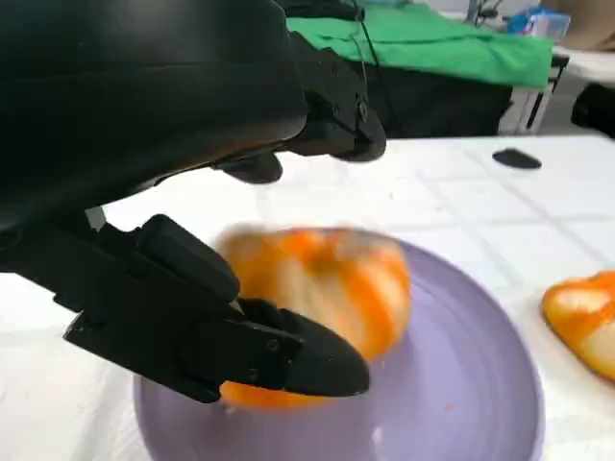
Question: Point to the plate, then give the depth in inches.
Answer: [461, 394], 8 inches

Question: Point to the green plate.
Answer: Not in the image.

Question: Checking: how far is the point at [500, 160] from my camera right now, in inches? No need to be exact.
Answer: 19 inches.

